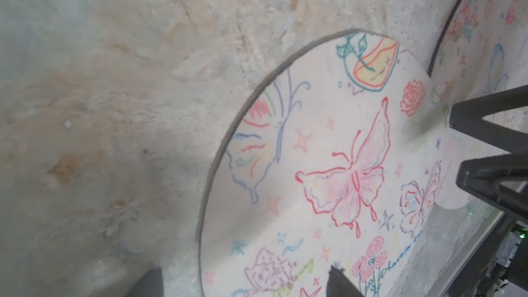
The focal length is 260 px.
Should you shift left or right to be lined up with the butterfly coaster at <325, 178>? right
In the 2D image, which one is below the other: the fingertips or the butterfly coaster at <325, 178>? The fingertips.
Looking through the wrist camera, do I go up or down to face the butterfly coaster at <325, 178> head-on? up
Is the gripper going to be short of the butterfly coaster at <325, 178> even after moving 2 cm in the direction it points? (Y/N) Y.
